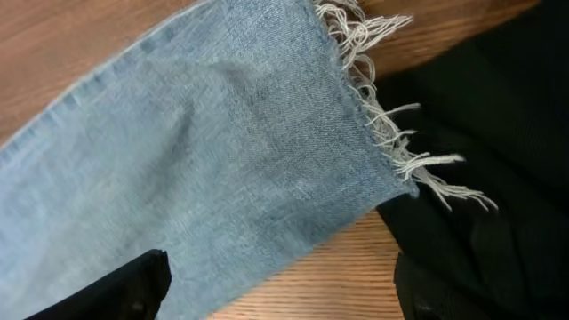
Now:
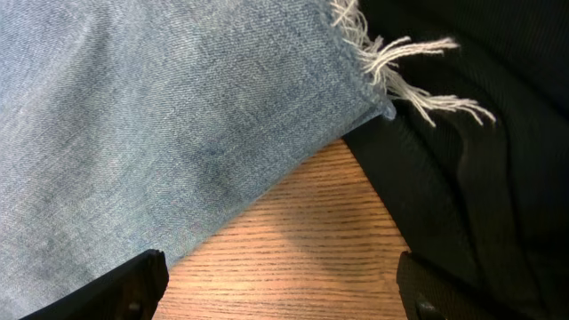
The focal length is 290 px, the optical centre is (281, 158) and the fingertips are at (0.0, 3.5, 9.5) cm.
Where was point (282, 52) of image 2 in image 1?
[335, 154]
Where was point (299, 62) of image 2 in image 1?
[347, 162]
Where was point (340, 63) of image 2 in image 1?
[377, 165]
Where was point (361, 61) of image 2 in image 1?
[394, 166]
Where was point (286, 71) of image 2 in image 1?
[337, 167]
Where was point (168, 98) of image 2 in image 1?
[242, 177]
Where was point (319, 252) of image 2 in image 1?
[354, 300]
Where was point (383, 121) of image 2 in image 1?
[410, 199]
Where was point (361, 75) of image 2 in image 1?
[394, 174]
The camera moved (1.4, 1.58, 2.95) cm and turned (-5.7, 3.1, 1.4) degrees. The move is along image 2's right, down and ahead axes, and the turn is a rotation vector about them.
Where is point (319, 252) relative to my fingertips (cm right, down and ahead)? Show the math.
Match in image 1: (354, 300)
Lens distortion: small
Without the rotation = (354, 300) rotated by (5.7, -3.1, -1.4) degrees = (338, 263)
Parallax in x = 338 - 319 = 19 px
Pixels from centre = 338 - 281 = 57 px
Depth = (focal length * move right - pixels from centre * move ahead) / parallax = (290 * 1.4 - 57 * 2.95) / 19 = (406 - 168.15) / 19 = 237.85 / 19 = 12.5 cm
Right of the camera = (x - centre x) * depth / focal length = (319 - 281) * 12.5 / 290 = 1.6 cm
Down from the camera = (y - centre y) * depth / focal length = (252 - 158) * 12.5 / 290 = 4.1 cm
From the fingertips = (right, down, depth) - fingertips = (1.6, 4.1, 12.5) - (0.0, 3.5, 9.5) = (1.6, 0.6, 3.0) cm
Is that point where the fingertips would close? no
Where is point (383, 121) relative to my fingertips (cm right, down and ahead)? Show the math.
Match in image 1: (410, 199)
Lens distortion: small
Without the rotation = (410, 199) rotated by (5.7, -3.1, -1.4) degrees = (391, 166)
Parallax in y = 166 - 121 = 45 px
Pixels from centre = 166 - 158 = 8 px
Depth = (focal length * move down - pixels from centre * move ahead) / parallax = (290 * 1.58 - 8 * 2.95) / 45 = (458.2 - 23.6) / 45 = 434.6 / 45 = 9.7 cm
Right of the camera = (x - centre x) * depth / focal length = (383 - 281) * 9.7 / 290 = 3.4 cm
Down from the camera = (y - centre y) * depth / focal length = (121 - 158) * 9.7 / 290 = -1.2 cm
From the fingertips = (right, down, depth) - fingertips = (3.4, -1.2, 9.7) - (0.0, 3.5, 9.5) = (3.4, -4.7, 0.2) cm
Is that point where the fingertips would close? no
